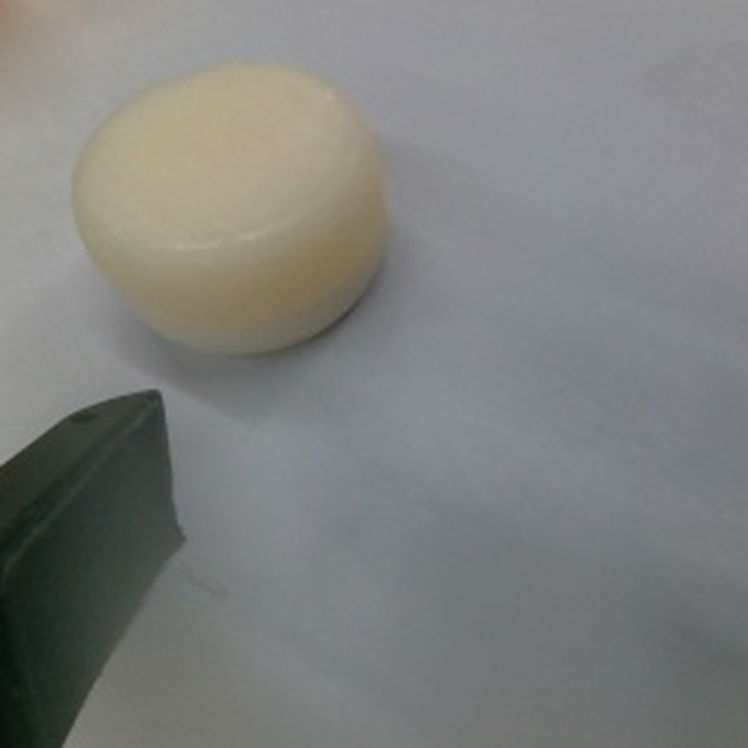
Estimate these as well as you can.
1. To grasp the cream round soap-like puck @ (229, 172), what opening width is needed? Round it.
0.06 m
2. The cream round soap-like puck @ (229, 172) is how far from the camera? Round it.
0.14 m
